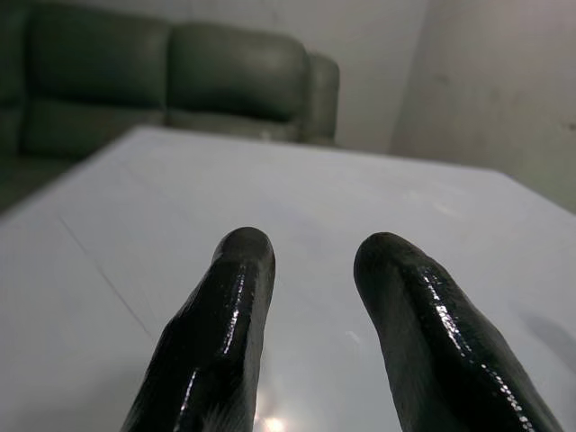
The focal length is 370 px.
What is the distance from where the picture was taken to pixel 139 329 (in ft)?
0.76

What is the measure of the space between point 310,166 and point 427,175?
0.933 feet

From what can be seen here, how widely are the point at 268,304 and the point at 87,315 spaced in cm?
19.4

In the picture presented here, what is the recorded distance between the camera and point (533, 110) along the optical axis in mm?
972

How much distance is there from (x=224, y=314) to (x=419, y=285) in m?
0.04

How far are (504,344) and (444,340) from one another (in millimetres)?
11

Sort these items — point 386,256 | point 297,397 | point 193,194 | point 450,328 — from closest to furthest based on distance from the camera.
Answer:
point 450,328, point 386,256, point 297,397, point 193,194

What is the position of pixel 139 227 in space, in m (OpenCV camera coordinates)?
(-0.151, 0.011, 0.349)

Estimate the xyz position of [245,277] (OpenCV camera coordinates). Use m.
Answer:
(-0.010, 0.012, 0.072)

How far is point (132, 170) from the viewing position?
49.2cm

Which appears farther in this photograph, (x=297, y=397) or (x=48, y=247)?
(x=48, y=247)

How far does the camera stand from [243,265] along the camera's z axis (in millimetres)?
76

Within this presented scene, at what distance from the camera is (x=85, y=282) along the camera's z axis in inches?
10.38

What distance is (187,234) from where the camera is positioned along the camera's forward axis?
0.35 meters

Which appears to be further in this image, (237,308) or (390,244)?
(390,244)

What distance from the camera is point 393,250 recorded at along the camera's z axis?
0.09 metres

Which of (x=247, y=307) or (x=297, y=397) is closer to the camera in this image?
(x=247, y=307)

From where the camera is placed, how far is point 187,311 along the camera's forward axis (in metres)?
0.07

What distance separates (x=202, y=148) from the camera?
0.84 m

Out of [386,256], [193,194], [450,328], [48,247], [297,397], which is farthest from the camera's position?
[193,194]

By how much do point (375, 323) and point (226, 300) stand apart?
0.04 meters

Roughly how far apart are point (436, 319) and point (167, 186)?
43.4 centimetres

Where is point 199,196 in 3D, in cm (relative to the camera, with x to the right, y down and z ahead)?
(-11.7, -2.3, 44.2)
